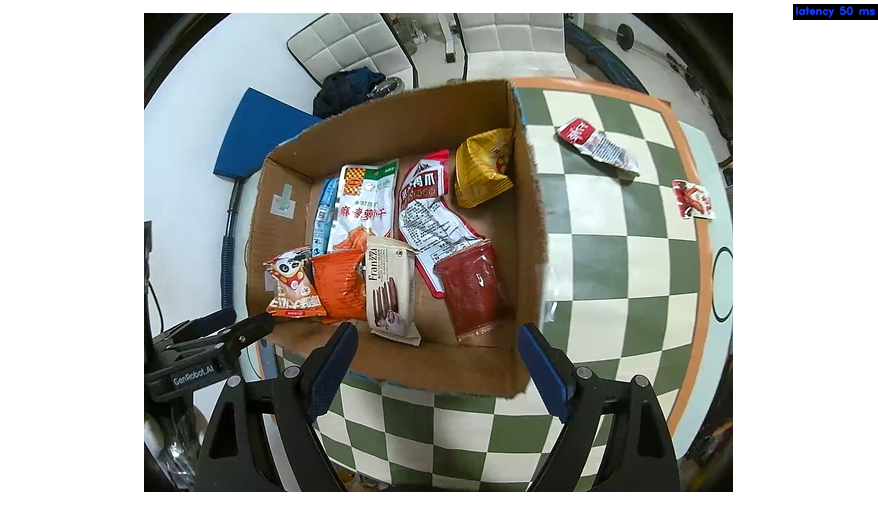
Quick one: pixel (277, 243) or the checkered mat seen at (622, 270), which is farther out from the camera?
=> pixel (277, 243)
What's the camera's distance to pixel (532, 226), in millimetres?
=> 150 mm
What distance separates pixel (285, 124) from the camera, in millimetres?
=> 497 mm
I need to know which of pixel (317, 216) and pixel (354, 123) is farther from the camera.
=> pixel (317, 216)
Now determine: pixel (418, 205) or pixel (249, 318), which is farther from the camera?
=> pixel (418, 205)
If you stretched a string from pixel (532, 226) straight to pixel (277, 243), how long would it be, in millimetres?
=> 326 mm
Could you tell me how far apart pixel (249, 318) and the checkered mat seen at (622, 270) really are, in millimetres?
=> 363 mm
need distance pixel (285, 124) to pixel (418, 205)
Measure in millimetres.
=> 651 mm
